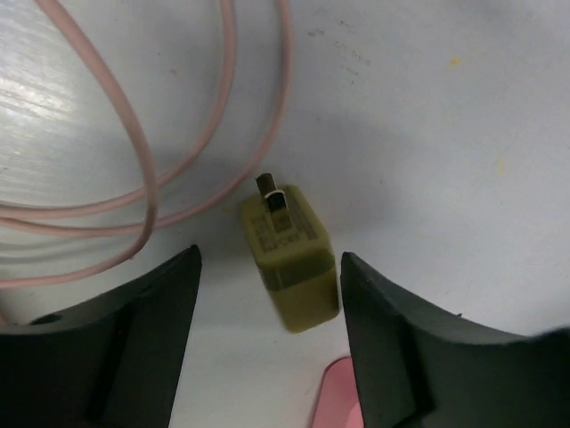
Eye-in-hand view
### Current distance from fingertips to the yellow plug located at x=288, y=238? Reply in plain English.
The Euclidean distance from the gripper fingertips to the yellow plug located at x=288, y=238 is 32 mm.

